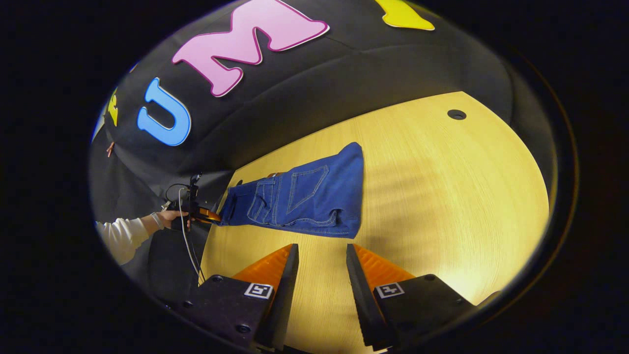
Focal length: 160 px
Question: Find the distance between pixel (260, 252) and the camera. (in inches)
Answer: Approximately 14.2 in.

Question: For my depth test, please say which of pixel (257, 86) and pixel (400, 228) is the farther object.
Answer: Pixel (257, 86) is farther.

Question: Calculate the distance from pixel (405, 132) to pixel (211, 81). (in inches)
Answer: I'd say 21.9 in.

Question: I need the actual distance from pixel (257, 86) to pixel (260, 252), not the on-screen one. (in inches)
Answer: About 20.3 in.

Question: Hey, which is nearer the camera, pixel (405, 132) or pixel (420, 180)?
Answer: Going with pixel (420, 180).

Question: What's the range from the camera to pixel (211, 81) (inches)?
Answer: 11.2 in from the camera.

